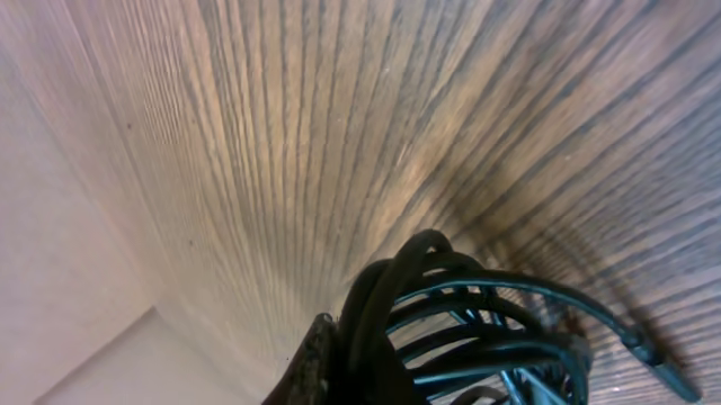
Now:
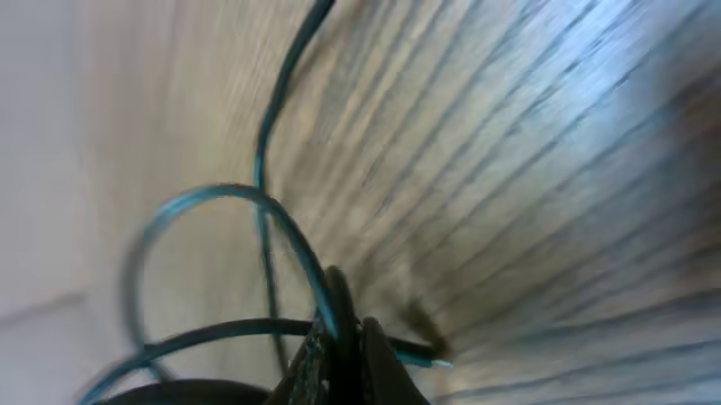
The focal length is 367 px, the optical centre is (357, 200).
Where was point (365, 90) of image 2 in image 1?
out of view
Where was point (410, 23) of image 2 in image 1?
out of view
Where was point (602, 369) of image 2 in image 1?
[472, 115]
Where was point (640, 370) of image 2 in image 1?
[493, 98]
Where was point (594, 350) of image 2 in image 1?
[460, 101]
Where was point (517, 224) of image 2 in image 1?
[366, 24]
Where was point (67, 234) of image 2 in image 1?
[98, 256]
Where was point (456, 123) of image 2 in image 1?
out of view
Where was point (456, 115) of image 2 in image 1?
out of view
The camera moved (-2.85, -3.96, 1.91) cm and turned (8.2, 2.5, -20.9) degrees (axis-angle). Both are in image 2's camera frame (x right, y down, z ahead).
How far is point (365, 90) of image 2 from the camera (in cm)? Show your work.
In image 1: out of view, so can't triangulate
Depth ≈ 11.9 cm
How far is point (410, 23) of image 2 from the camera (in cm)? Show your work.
In image 1: out of view, so can't triangulate
Depth ≈ 10.1 cm
